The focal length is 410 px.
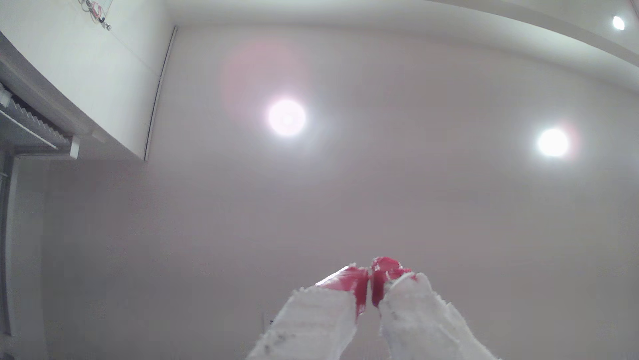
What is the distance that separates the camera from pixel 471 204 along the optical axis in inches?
37.03

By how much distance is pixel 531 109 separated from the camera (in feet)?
3.290

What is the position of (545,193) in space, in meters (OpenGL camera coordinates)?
(0.556, -0.013, -0.959)

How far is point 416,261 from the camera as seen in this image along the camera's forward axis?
2.978 ft

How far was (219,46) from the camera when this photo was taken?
0.982 meters

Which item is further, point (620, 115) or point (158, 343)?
point (620, 115)

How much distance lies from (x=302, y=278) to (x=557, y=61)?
3.129 feet

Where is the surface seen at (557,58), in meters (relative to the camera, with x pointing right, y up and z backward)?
(0.665, 0.389, -1.002)

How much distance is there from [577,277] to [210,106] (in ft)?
3.516

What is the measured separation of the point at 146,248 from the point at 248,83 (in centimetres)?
47.1

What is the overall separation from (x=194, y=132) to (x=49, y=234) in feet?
1.735

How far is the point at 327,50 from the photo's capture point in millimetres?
995

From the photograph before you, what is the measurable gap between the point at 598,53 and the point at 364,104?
0.758 m

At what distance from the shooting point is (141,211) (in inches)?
34.98

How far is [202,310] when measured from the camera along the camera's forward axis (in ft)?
2.804

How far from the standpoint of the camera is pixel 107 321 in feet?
2.717

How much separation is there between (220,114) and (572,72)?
3.440ft

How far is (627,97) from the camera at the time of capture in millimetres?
1050

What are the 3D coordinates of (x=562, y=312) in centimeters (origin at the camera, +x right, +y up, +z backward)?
(61.4, -33.6, -90.2)
